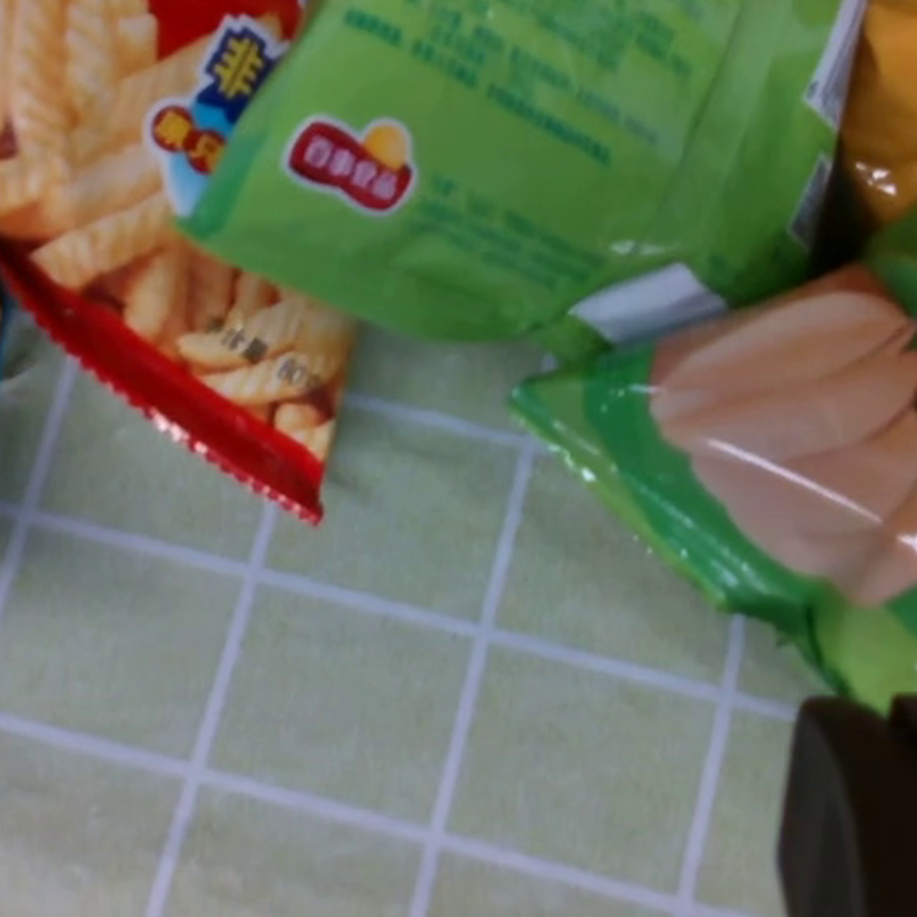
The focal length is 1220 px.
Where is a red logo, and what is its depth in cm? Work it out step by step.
Location: (367, 170)
Edge pixels: (287, 164), (411, 168)
Apparent span = sqrt((411 - 287)^2 + (168 - 164)^2) = 124 px
Physical span: about 1.7 cm
Distance from the camera = focal length * physical span / apparent span = 1220 * 1.7 / 124 = 16.7 cm
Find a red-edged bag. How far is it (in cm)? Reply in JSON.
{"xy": [31, 101], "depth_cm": 18.9}
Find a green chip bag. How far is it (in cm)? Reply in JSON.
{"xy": [569, 146], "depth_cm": 17.4}
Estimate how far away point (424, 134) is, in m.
0.163
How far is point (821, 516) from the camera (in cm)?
18.6
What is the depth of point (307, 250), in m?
0.168
